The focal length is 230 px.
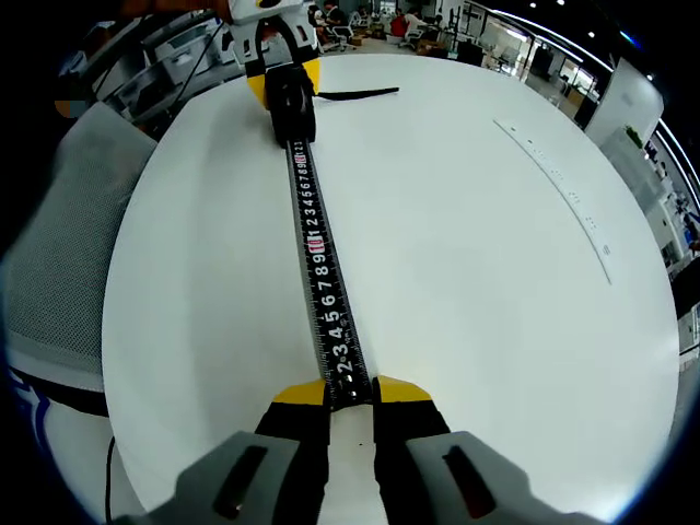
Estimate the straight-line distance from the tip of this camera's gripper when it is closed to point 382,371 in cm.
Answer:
1.3

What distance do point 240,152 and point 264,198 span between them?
0.314 ft

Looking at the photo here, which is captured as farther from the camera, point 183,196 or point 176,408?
point 183,196

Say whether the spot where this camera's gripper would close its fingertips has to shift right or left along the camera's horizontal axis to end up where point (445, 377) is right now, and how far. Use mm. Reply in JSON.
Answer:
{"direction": "right", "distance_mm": 53}

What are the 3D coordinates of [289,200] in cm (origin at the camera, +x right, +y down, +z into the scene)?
(-5.3, -5.9, 18.2)

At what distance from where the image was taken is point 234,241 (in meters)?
0.166

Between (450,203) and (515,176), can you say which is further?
(515,176)

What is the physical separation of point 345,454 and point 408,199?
0.625 ft

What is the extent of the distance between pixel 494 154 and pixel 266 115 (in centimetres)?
30.7

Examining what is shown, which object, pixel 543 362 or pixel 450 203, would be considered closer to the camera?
pixel 543 362

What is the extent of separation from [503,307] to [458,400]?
0.074 m

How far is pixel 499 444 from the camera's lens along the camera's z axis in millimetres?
100

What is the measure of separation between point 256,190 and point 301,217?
0.217ft

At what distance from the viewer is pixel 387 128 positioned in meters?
0.229

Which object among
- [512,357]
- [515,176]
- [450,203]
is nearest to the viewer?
[512,357]

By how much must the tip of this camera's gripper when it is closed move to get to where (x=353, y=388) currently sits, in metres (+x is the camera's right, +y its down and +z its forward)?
(-0.004, 0.000, -0.015)

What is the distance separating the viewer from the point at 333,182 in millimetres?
190

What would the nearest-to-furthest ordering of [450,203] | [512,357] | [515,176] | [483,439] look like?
[483,439]
[512,357]
[450,203]
[515,176]

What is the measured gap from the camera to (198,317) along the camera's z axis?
0.140 m

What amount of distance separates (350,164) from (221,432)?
24.2 cm

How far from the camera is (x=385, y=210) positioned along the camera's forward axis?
176 mm

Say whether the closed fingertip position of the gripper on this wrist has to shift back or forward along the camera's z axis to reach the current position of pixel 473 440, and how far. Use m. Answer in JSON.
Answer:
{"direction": "back", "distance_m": 0.077}

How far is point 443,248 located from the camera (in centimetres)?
16.1

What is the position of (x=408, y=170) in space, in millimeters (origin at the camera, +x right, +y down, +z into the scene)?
(51, -94, 196)

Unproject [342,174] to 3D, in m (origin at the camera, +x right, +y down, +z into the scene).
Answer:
(-0.009, -0.086, 0.194)

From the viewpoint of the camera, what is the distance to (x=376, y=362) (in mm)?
130

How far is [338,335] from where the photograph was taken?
126mm
